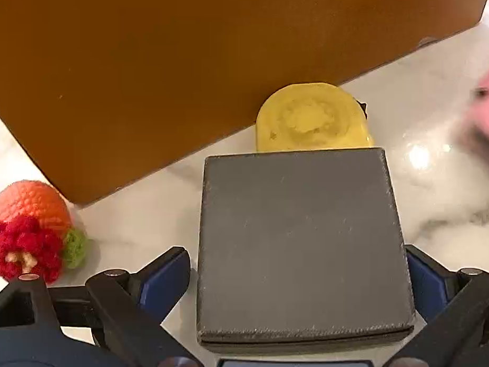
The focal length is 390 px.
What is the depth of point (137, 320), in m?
0.074
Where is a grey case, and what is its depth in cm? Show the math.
Location: (301, 234)
Opposite edges: (198, 256), (403, 247)
Apparent size = √((403 - 198)² + (256 - 247)²) = 205 px
Real size ≈ 6.5 cm
Depth = focal length · real size / apparent size = 390 · 6.5 / 205 = 12.4 cm
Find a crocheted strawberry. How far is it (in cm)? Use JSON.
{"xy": [31, 229], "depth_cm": 12.2}
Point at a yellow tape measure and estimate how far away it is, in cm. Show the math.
Location: (311, 123)
Opposite edges: (256, 120), (365, 113)
Apparent size = √((365 - 256)² + (120 - 113)²) = 109 px
Real size ≈ 4.8 cm
Depth = focal length · real size / apparent size = 390 · 4.8 / 109 = 17.2 cm
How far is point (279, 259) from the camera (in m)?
0.118
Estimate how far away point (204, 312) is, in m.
0.109
